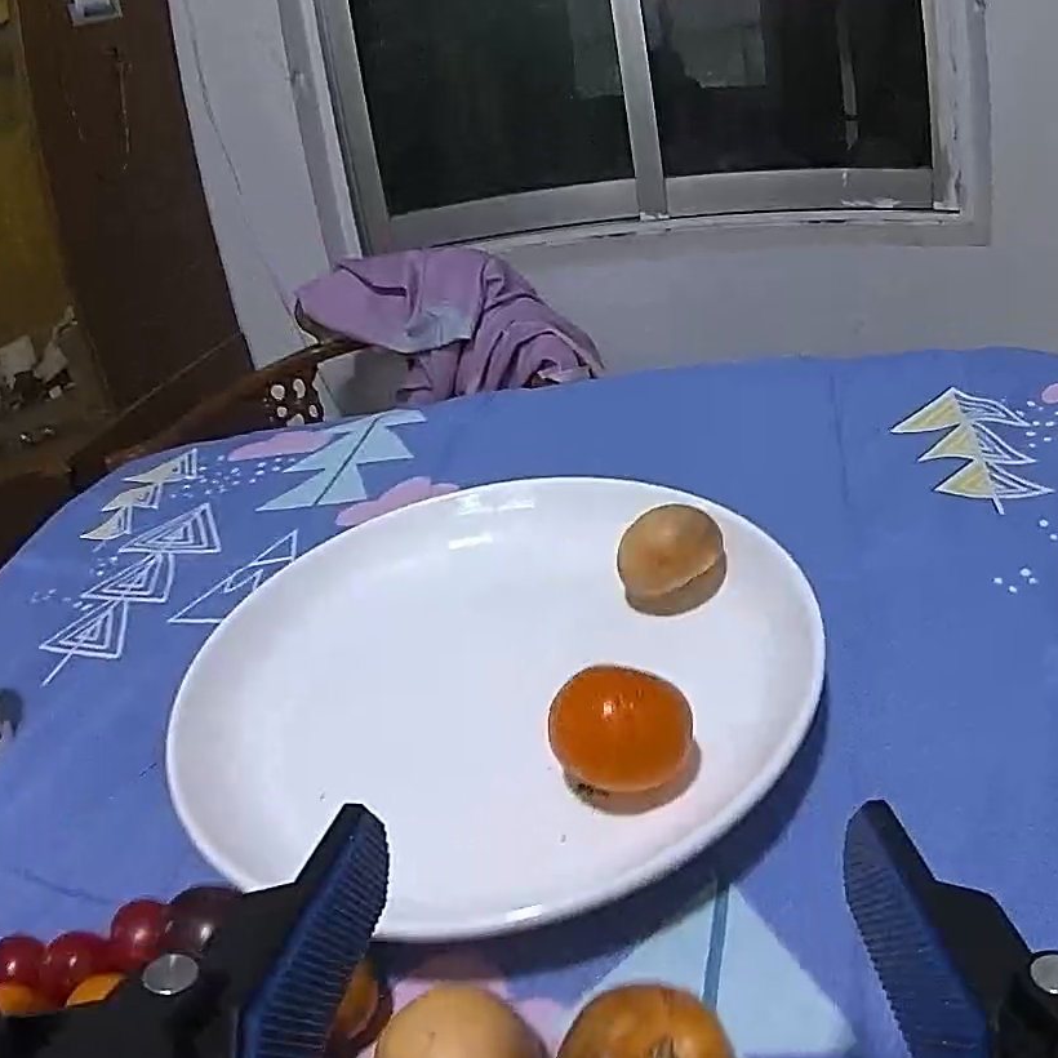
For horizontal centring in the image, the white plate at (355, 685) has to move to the right.
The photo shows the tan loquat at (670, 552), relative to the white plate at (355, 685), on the right.
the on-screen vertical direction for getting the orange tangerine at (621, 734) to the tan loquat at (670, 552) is up
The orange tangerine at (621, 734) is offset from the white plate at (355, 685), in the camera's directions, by 115 mm to the right, 5 mm down and 96 mm back.
